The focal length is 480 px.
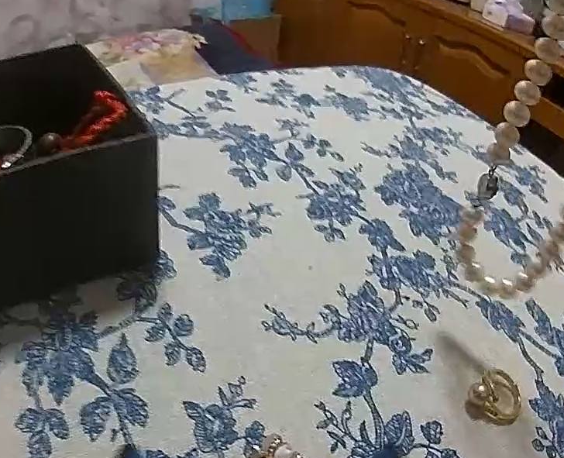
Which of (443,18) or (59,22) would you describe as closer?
(443,18)

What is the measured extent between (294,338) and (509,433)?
8.6 cm

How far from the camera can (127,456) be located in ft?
0.34

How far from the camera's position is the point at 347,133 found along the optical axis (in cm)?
30.0

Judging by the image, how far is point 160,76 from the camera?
1.08 meters

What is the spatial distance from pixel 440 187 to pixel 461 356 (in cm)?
12.5

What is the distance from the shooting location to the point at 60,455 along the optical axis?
0.12 meters

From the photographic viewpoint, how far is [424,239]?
22.3 centimetres

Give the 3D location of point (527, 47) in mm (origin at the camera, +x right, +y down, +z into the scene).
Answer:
(649, -520, 1100)

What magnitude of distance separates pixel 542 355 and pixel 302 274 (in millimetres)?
109

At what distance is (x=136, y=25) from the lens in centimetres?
193.2

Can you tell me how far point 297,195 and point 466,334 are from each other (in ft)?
0.34

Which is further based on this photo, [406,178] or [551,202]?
[551,202]

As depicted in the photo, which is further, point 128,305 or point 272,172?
point 272,172

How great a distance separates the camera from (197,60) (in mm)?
1180

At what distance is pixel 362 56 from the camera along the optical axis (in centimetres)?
156.7

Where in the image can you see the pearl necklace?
[563, 14]

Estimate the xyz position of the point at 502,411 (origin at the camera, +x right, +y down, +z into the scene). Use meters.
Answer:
(0.081, 0.062, 0.150)
